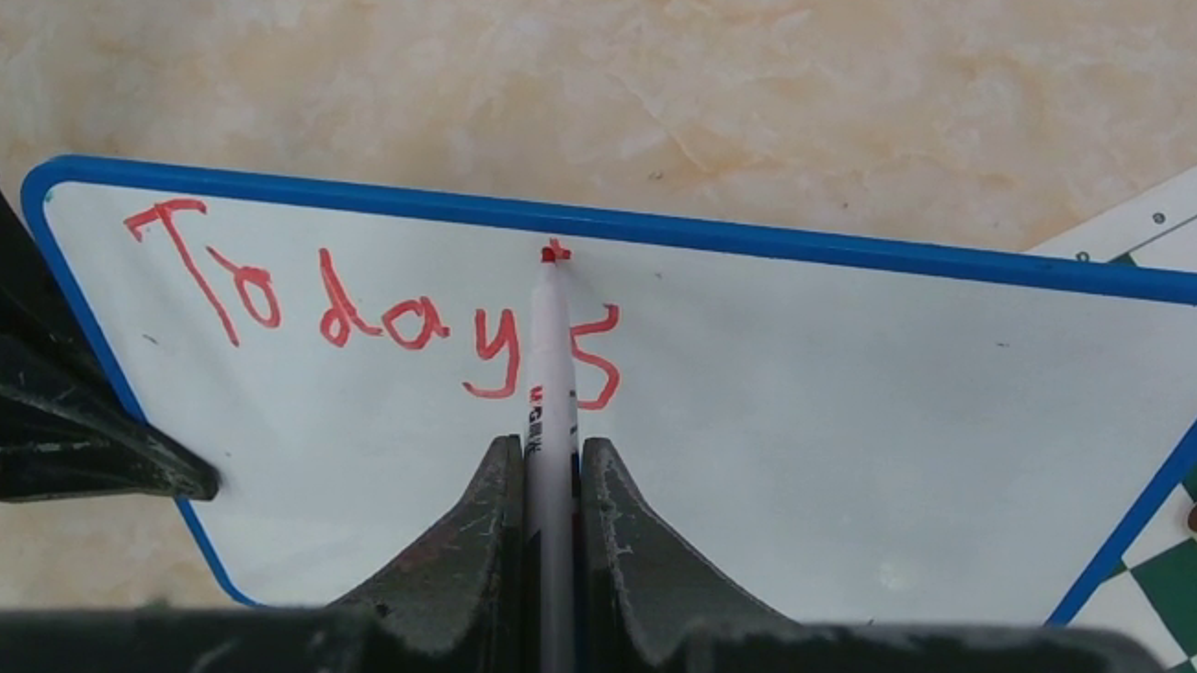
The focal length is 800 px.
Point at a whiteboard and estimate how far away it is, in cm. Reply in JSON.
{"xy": [911, 422], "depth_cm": 19.9}
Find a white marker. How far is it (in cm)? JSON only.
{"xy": [547, 357], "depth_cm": 15.9}
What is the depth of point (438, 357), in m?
0.217
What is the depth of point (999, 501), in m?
0.211
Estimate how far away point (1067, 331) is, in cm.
17.3
